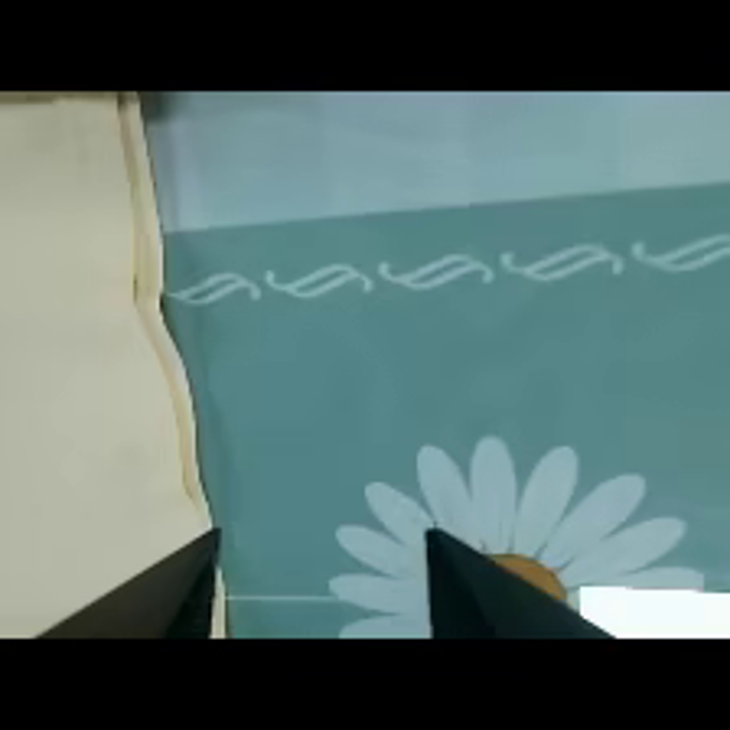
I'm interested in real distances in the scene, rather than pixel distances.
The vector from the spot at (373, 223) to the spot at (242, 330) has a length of 5cm.
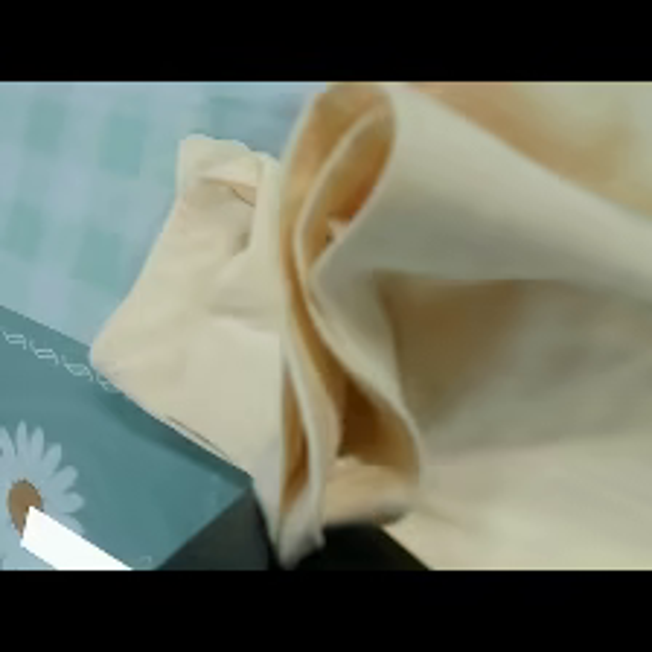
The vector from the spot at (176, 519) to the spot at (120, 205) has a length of 21cm.
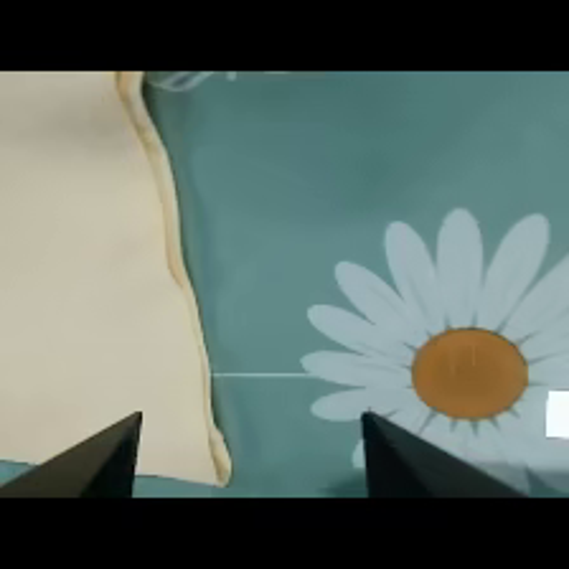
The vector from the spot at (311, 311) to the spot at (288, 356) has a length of 2cm.
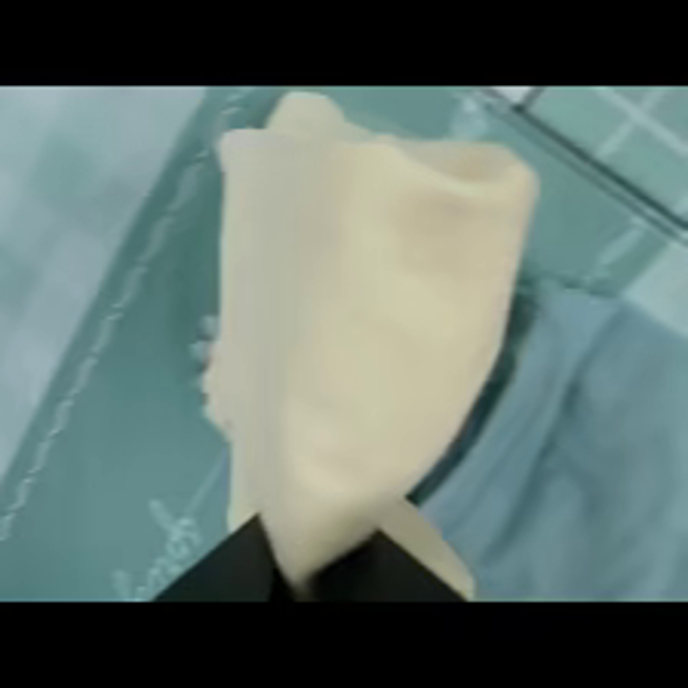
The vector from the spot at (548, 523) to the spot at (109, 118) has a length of 37cm.
